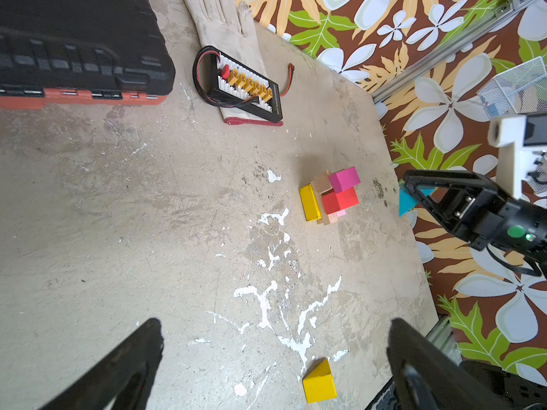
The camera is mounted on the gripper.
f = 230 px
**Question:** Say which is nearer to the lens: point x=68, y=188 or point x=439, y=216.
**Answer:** point x=68, y=188

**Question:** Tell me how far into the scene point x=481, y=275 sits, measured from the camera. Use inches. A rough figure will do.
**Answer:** 26

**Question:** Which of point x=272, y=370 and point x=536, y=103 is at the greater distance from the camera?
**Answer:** point x=536, y=103

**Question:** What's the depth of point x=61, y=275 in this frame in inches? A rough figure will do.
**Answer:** 8

